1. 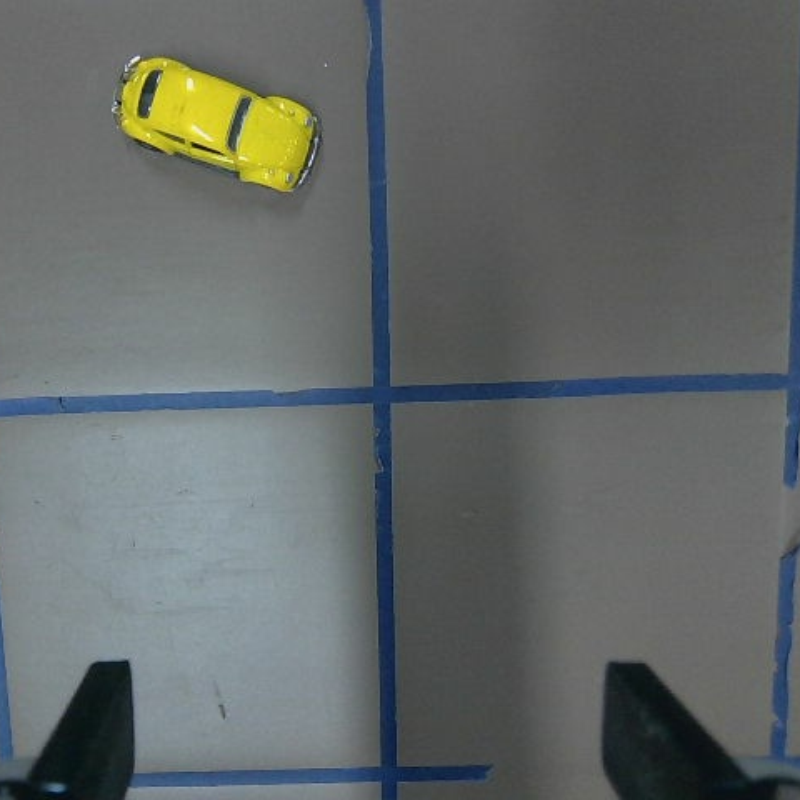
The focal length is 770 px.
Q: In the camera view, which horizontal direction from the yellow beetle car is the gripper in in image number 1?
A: Right.
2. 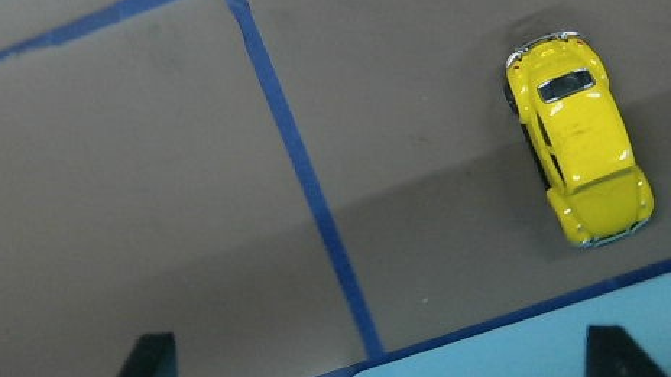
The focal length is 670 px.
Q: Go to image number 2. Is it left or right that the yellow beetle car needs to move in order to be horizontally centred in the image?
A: Left.
